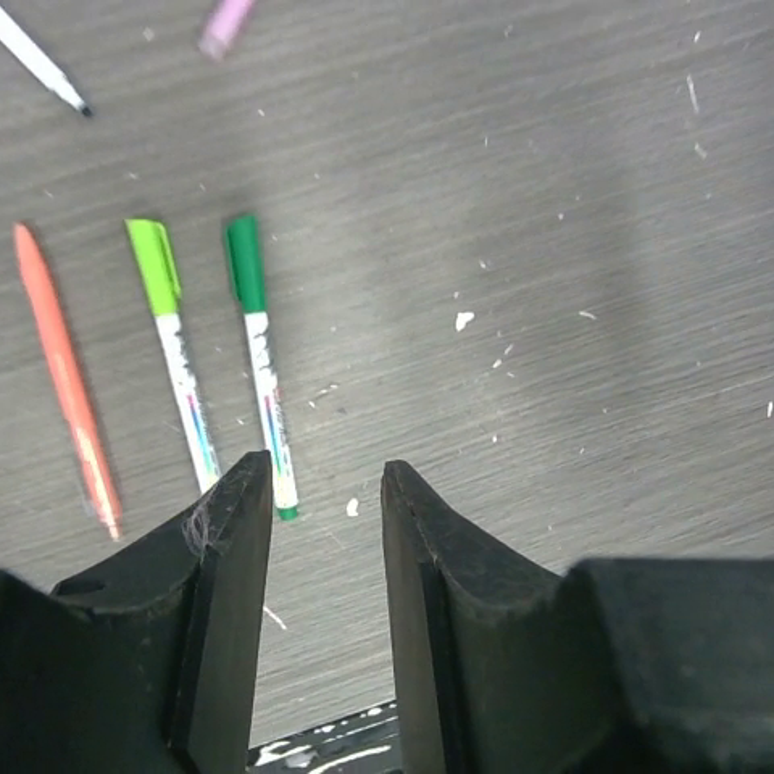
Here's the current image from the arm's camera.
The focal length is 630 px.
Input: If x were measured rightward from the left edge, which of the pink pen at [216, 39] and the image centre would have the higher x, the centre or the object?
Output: The centre
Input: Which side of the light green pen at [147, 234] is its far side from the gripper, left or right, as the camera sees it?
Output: Left
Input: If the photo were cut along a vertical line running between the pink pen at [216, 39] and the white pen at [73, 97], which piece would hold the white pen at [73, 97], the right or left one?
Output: Left
